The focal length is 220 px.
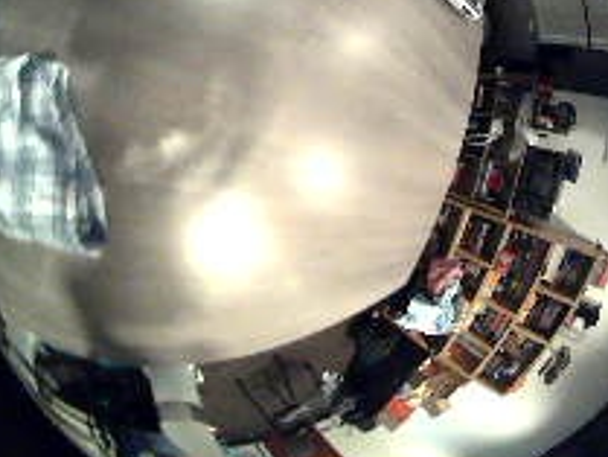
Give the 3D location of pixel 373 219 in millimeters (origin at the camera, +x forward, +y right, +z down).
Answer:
(373, 120, -11)

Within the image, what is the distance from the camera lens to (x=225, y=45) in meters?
0.16

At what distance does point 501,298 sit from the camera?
57.57 inches

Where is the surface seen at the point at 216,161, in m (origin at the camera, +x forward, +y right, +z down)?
(0.215, -0.092, -0.063)

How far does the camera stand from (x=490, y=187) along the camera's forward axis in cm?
137.5

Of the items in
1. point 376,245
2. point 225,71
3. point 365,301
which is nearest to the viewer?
point 225,71

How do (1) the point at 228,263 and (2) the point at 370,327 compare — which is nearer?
(1) the point at 228,263

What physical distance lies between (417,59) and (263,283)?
1.414 ft

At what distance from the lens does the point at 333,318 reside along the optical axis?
0.46 metres

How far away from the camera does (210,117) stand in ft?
0.62

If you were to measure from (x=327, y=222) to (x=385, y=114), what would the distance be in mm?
185

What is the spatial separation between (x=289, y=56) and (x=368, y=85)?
0.397 feet

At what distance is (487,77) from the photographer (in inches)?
43.55

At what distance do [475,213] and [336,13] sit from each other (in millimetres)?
2057

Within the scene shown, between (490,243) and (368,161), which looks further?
(490,243)

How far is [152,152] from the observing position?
0.603ft

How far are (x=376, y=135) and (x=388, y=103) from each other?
0.05 meters

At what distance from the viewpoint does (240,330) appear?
0.35m

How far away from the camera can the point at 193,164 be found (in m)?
0.21

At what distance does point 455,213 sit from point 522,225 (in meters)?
0.70

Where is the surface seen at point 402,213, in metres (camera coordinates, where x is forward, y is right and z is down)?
(0.411, 0.194, -0.021)

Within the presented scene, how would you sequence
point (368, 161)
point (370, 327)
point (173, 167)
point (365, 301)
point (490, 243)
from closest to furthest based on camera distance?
point (173, 167)
point (368, 161)
point (365, 301)
point (490, 243)
point (370, 327)

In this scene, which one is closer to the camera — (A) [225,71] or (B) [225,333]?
(A) [225,71]
